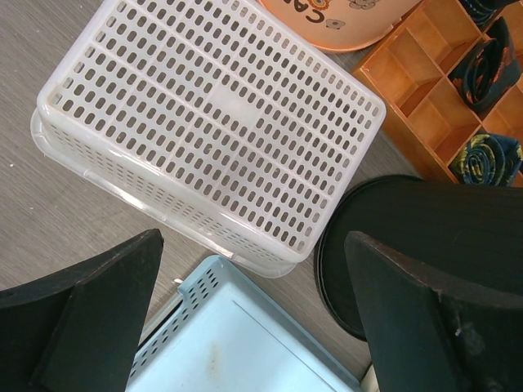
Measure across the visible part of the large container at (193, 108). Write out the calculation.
Actual span: about 27.4 cm
Edges: (78, 37), (344, 190)
Apparent span = sqrt((344 - 78)^2 + (190 - 37)^2) = 307 px
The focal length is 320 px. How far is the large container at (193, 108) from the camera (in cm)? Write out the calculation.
Distance from the camera = focal length * actual span / apparent span = 320 * 27.4 / 307 = 28.6 cm
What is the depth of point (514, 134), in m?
0.494
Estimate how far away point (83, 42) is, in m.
0.265
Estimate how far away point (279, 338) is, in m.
0.324
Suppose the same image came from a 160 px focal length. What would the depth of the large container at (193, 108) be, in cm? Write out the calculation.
Distance from the camera = focal length * actual span / apparent span = 160 * 27.4 / 307 = 14.3 cm
